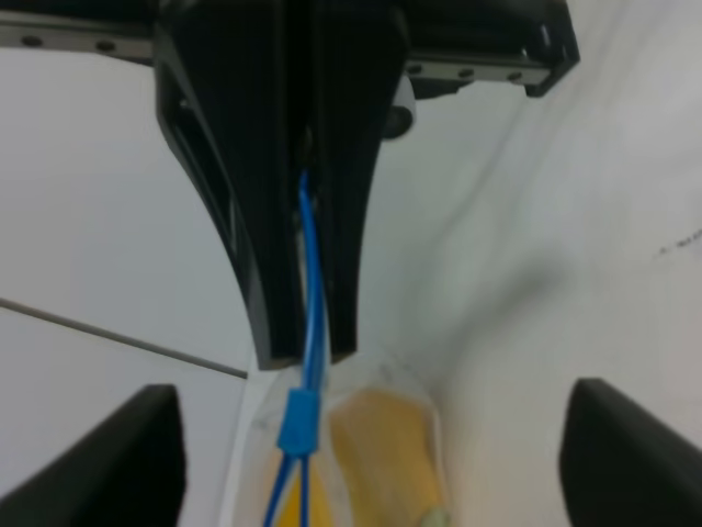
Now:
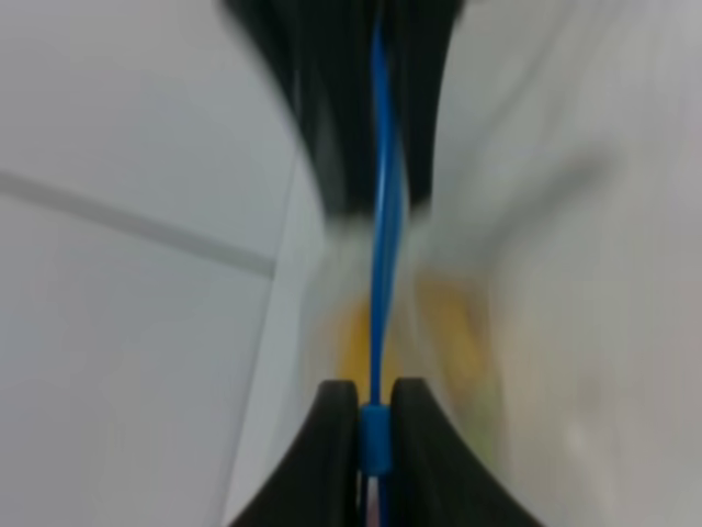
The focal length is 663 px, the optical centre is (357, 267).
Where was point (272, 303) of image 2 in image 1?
[239, 455]
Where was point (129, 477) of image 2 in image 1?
out of view
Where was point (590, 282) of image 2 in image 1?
[541, 455]
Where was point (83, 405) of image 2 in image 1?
out of view
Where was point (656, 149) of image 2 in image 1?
[591, 323]
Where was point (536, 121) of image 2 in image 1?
[483, 285]
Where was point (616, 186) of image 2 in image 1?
[558, 357]
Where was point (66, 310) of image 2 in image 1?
[24, 476]
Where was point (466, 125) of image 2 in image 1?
[420, 284]
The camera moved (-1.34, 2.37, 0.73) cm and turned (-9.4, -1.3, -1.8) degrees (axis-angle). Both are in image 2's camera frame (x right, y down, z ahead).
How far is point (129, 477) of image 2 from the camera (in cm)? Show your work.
Match in image 1: out of view, so can't triangulate
Depth ≈ 40.3 cm
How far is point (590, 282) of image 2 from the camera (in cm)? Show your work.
Match in image 1: (541, 455)
Lens distortion: small
Without the rotation = (541, 455) rotated by (9.4, 1.3, 1.8) degrees = (547, 348)
Parallax in y = 348 - 282 = 66 px
Pixels from centre = 348 - 267 = 81 px
Depth = (focal length · move down - pixels from centre · move ahead) / parallax = (663 · 2.37 - 81 · 0.73) / 66 = (1571.31 - 59.13) / 66 = 1512.18 / 66 = 22.9 cm
